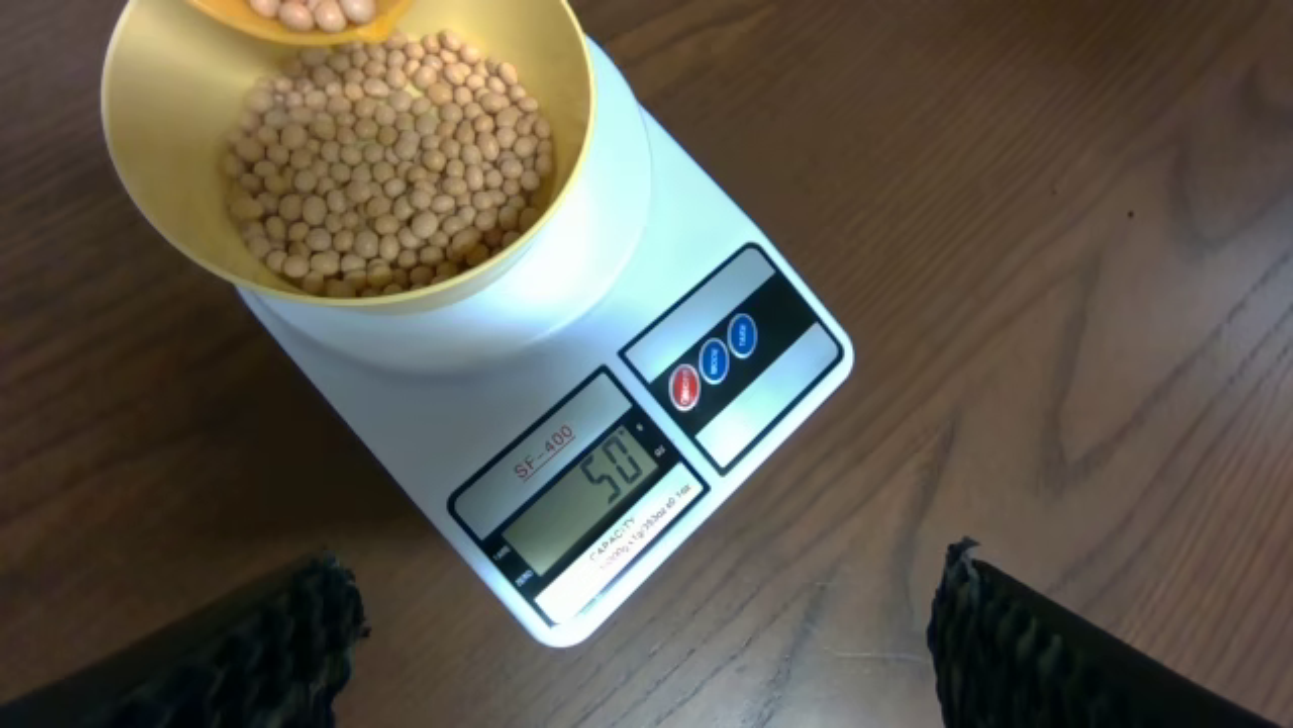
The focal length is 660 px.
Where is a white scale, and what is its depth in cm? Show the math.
Position in the image: (572, 405)
Edge pixels: (397, 479), (722, 194)
Apparent span = sqrt((722 - 397)^2 + (479 - 194)^2) = 432 px
True span: about 15.0 cm
Distance from the camera = focal length * true span / apparent span = 660 * 15.0 / 432 = 22.9 cm
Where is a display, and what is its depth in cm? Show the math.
Position in the image: (613, 472)
Edge pixels: (520, 553), (641, 445)
Apparent span = sqrt((641 - 520)^2 + (553 - 445)^2) = 162 px
True span: about 5.1 cm
Distance from the camera = focal length * true span / apparent span = 660 * 5.1 / 162 = 20.8 cm
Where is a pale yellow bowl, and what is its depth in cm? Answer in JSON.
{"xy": [186, 63], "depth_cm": 17.0}
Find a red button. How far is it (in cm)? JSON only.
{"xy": [683, 381], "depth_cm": 22.8}
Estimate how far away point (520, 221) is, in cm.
19.8
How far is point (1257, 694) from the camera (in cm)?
25.4
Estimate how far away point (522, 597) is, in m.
0.203
